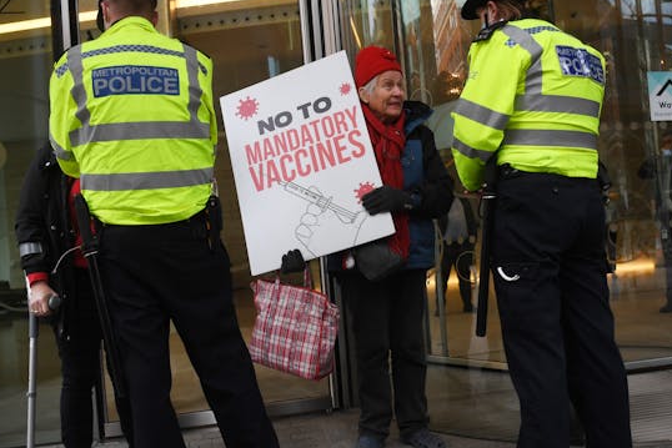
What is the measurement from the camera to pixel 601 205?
2.55 meters

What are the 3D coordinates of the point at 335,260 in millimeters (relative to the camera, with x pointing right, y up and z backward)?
(-3, -170, -3282)

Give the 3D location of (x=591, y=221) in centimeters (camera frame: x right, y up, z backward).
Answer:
(90, 1, -249)

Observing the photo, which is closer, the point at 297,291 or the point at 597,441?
the point at 597,441

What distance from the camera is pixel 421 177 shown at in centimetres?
333

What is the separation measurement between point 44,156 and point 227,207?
1411 mm

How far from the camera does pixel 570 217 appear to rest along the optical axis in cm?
243

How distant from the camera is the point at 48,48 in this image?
13.6 feet

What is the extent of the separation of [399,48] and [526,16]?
168 cm

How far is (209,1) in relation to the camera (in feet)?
14.1

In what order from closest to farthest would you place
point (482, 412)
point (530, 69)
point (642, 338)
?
point (530, 69) → point (482, 412) → point (642, 338)

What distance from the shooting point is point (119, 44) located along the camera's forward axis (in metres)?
2.39

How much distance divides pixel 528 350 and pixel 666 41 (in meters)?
3.52

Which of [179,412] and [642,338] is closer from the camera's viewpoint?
[179,412]

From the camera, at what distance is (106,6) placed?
2570mm

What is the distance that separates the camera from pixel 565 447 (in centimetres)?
237

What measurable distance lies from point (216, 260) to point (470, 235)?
7.31ft

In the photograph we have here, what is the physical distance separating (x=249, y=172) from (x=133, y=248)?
0.93 metres

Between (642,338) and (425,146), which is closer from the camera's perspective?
(425,146)

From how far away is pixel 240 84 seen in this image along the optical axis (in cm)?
425

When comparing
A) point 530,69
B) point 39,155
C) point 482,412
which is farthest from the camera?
point 482,412

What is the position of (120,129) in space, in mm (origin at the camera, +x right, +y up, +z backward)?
(-712, 313, -2329)

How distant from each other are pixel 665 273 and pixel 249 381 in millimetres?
3719
